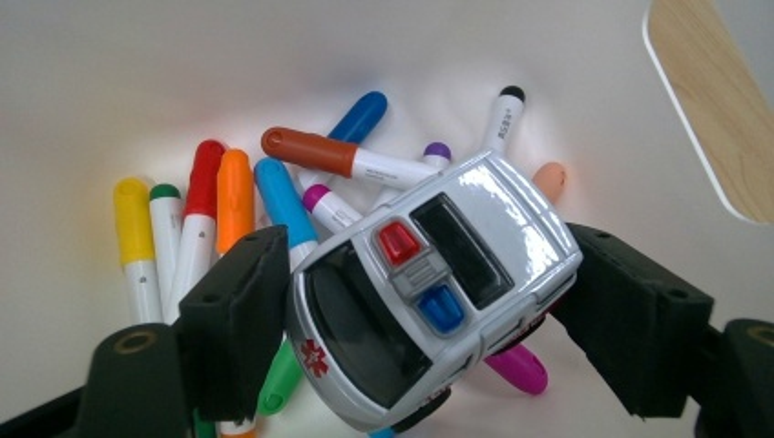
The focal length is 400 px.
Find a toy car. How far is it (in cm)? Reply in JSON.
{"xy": [431, 283], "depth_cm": 7.4}
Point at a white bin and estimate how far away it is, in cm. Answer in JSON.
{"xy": [135, 77], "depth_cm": 17.5}
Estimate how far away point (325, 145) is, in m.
0.189
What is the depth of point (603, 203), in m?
0.185
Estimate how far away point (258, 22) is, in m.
0.166
